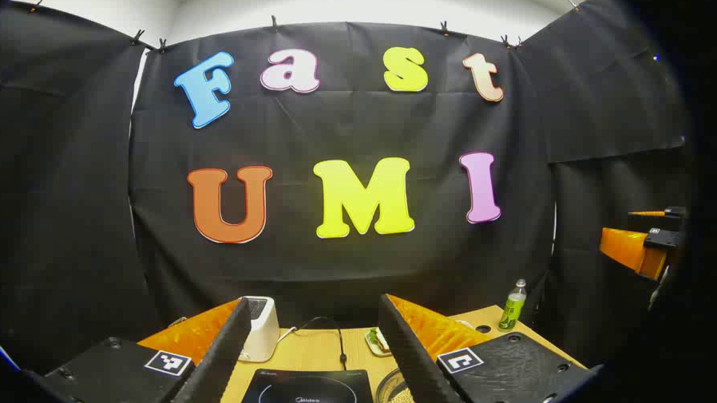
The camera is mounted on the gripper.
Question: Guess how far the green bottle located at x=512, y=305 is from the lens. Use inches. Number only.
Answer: 23.2

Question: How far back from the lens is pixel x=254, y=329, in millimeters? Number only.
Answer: 496

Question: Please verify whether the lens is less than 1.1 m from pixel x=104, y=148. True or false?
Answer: True

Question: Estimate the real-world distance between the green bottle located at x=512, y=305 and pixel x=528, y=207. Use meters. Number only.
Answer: 0.510

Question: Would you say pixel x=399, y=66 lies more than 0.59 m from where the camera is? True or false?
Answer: True

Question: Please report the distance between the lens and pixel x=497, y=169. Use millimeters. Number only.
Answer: 899

